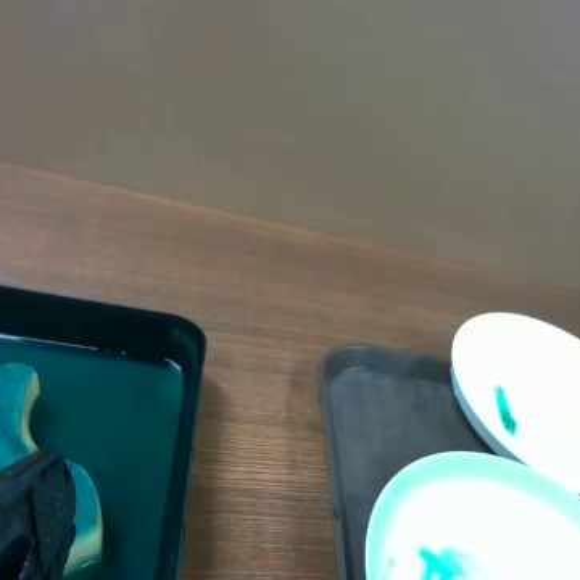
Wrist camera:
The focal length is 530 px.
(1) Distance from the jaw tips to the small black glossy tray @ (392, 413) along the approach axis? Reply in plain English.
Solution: Ignoring sideways offset, the small black glossy tray @ (392, 413) is ahead of the fingertips along the tool axis by 234 millimeters.
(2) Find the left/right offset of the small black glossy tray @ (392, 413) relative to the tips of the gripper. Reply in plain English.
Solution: The side-to-side move that centers the gripper on the small black glossy tray @ (392, 413) is 43 millimeters right.
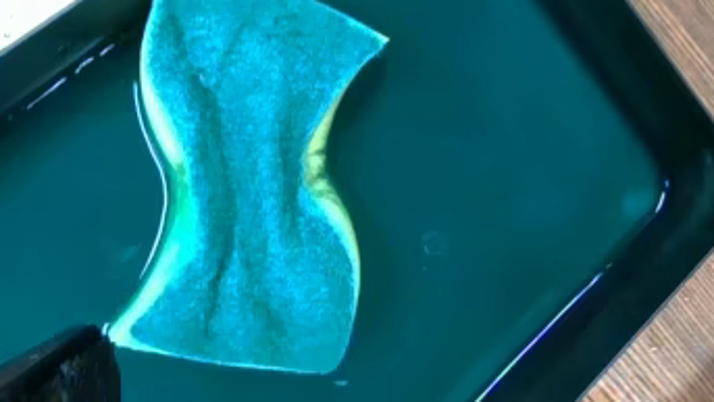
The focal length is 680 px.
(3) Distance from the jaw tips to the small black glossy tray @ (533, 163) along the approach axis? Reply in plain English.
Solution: Ignoring sideways offset, the small black glossy tray is ahead of the fingertips along the tool axis by 154 millimeters.
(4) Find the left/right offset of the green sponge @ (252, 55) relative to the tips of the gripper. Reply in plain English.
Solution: The side-to-side move that centers the gripper on the green sponge is 58 millimeters left.
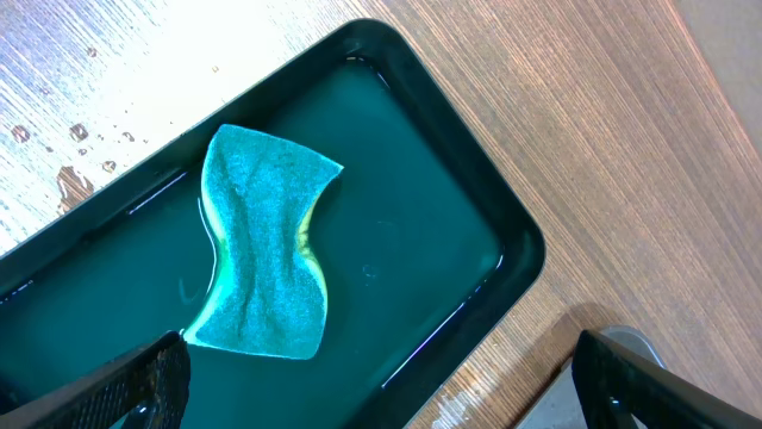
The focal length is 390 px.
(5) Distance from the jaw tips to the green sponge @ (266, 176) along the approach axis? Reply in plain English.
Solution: Ignoring sideways offset, the green sponge is ahead of the fingertips along the tool axis by 113 millimeters.
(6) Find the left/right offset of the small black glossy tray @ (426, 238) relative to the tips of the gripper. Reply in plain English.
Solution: The side-to-side move that centers the gripper on the small black glossy tray is 31 millimeters right.
